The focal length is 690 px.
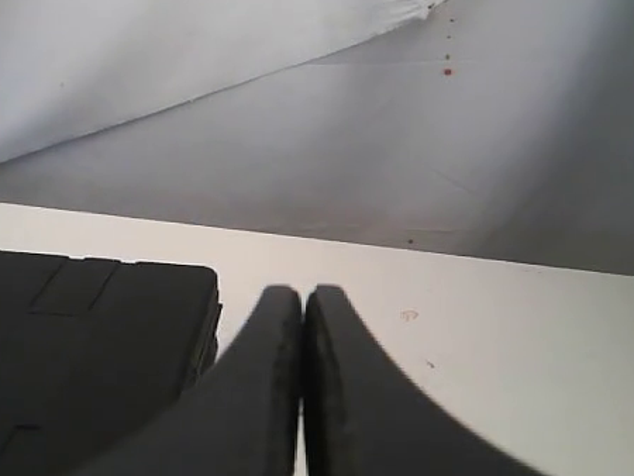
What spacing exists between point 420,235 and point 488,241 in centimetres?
9.3

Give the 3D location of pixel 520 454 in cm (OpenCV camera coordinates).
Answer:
(12.9, 13.6, 46.4)

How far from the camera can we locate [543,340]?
0.583 m

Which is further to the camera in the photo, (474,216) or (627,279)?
(474,216)

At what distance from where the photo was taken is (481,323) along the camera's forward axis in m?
0.593

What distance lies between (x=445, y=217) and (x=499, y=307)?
1.148 ft

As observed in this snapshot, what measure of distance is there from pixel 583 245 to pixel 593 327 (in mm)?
393

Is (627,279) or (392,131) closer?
(627,279)

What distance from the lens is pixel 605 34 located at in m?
0.851

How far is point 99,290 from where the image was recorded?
0.482 m

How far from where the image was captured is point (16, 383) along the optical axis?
388mm

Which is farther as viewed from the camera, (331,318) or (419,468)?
(331,318)

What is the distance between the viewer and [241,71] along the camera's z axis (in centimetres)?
87.5

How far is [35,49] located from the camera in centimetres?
86.0

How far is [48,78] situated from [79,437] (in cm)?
64.7

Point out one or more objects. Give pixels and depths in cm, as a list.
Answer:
- case [14, 361]: 40.5 cm

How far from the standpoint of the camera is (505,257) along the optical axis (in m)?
0.984

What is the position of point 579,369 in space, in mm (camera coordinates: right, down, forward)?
(200, 99, 552)
